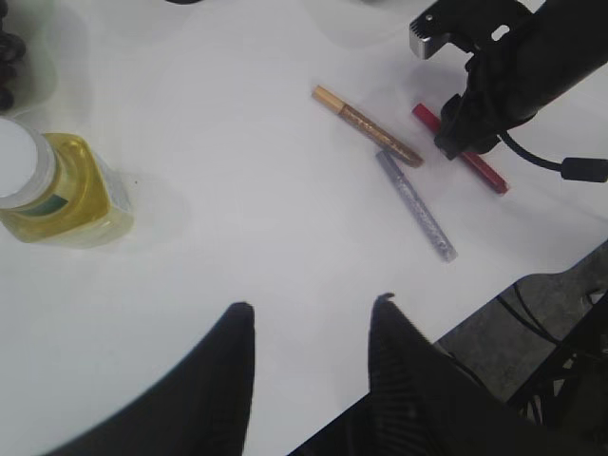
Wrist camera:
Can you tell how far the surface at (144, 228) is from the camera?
Roughly 16.2 inches.

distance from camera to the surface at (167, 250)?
Roughly 16.3 inches.

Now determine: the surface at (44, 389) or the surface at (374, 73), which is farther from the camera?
The surface at (374, 73).

